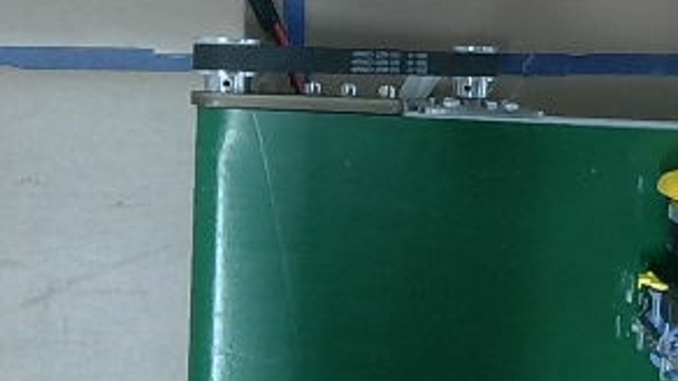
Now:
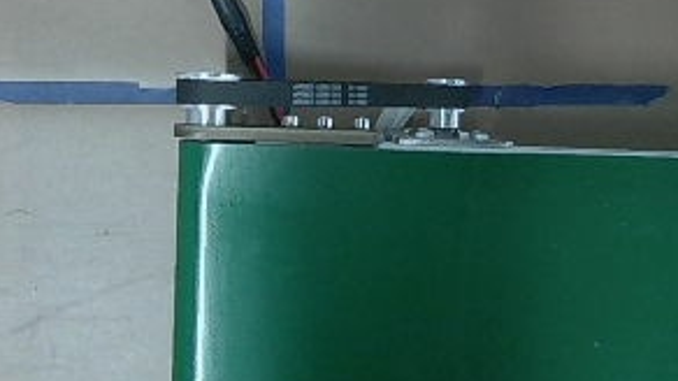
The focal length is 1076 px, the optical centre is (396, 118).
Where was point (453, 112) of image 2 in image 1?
[481, 81]
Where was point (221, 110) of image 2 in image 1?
[240, 77]
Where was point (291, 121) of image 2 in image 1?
[313, 89]
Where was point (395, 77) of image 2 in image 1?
[419, 45]
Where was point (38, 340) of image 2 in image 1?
[50, 314]
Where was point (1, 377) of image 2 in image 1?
[12, 351]
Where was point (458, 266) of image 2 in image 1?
[486, 240]
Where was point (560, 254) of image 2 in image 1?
[592, 229]
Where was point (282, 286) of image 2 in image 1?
[302, 261]
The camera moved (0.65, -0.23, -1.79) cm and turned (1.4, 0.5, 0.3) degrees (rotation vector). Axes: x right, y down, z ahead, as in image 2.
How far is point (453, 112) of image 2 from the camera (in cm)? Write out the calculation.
In image 1: (481, 81)
Lens distortion: small
Without the rotation = (481, 81) rotated by (-1.4, -0.5, -0.3) degrees = (471, 107)
Disparity in x = 471 - 453 = 18 px
Pixels from centre = 471 - 396 = 75 px
Depth = (focal length * move right - pixels from centre * move ahead) / disparity = (1076 * 0.65 - 75 * (-1.79)) / 18 = (699.4 - (-134.25)) / 18 = 833.65 / 18 = 46.3 cm
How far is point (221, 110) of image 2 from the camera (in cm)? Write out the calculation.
In image 1: (240, 77)
Lens distortion: small
Without the rotation = (240, 77) rotated by (-1.4, -0.5, -0.3) degrees = (230, 104)
Disparity in x = 230 - 221 = 9 px, too small to triangulate
Depth: about 42.8 cm
